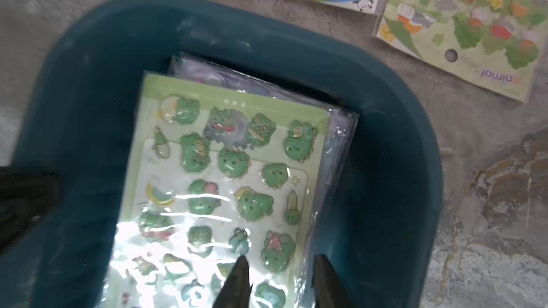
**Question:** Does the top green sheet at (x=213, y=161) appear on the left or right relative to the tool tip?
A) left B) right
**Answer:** A) left

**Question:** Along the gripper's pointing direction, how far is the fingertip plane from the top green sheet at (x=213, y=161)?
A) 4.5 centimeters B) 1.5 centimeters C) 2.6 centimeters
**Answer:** A) 4.5 centimeters

